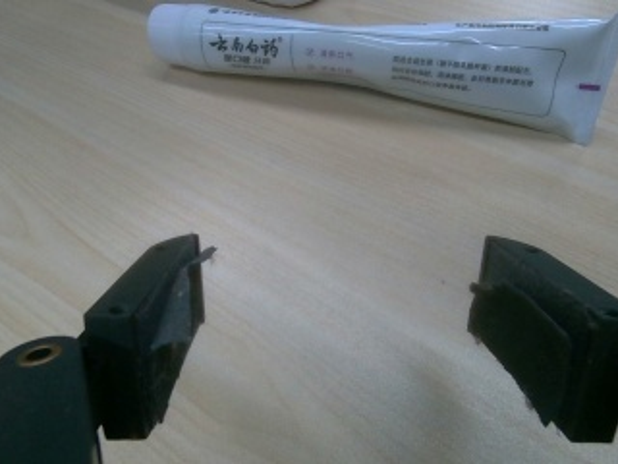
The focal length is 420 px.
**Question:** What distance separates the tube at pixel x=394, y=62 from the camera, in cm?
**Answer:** Around 16.7 centimetres

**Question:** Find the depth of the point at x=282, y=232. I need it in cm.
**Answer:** Around 15.7 centimetres

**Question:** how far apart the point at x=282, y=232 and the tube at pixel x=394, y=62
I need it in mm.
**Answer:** Around 81 millimetres

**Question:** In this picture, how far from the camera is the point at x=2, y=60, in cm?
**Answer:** Around 23.0 centimetres

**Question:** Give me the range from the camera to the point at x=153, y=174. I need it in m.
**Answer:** Around 0.177 metres

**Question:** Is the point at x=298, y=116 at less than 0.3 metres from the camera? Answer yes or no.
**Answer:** Yes

